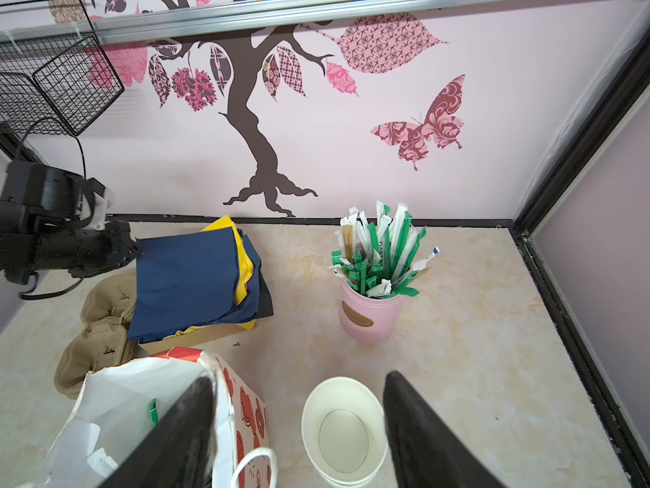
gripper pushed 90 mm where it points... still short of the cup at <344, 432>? Yes
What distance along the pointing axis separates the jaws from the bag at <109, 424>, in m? 0.101 m
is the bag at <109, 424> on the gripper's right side No
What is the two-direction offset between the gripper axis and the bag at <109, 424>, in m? Left: 0.182 m, down: 0.193 m
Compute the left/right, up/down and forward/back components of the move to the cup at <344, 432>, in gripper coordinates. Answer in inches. Right: 2.5 in, down: 11.1 in, forward: 5.5 in
